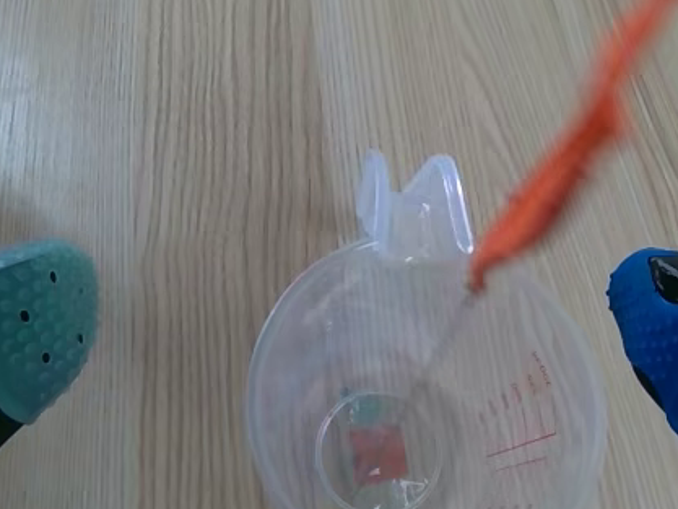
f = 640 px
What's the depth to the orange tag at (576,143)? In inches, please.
12.1

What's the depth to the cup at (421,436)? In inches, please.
9.5

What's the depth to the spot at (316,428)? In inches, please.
9.4

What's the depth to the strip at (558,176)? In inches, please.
11.8

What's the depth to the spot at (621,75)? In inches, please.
12.9

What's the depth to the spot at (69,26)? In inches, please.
12.2

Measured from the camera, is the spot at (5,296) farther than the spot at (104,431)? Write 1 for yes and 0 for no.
0

